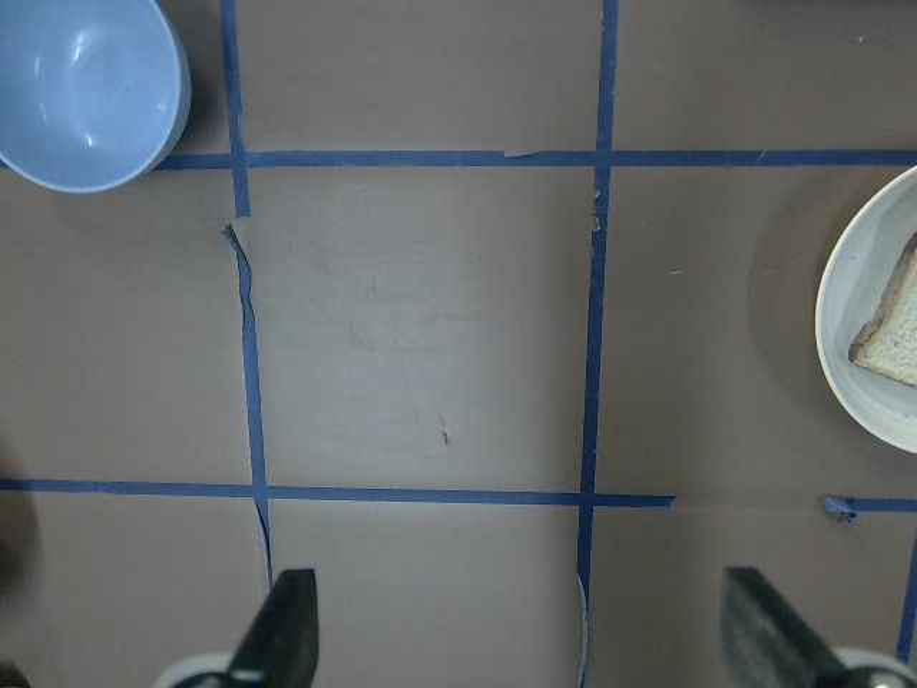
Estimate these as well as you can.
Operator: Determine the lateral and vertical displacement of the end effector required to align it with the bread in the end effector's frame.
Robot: Right 0.26 metres, then up 0.03 metres.
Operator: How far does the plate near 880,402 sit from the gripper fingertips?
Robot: 0.39 metres.
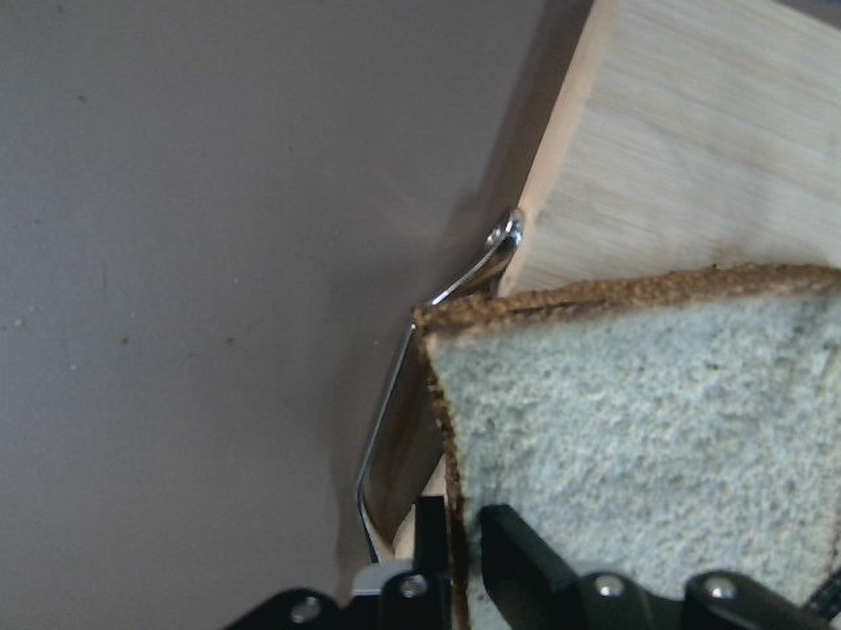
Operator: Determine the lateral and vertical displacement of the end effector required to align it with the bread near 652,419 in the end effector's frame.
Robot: Right 0.04 metres, then up 0.03 metres.
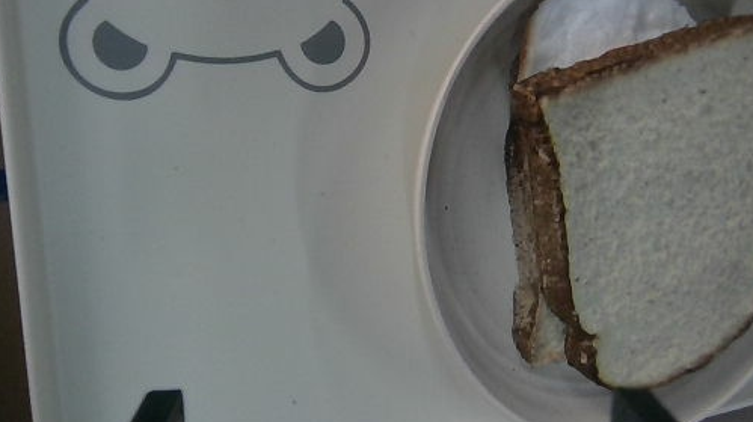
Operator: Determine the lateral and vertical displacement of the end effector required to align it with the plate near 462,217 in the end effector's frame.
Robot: Right 0.03 metres, then up 0.02 metres.
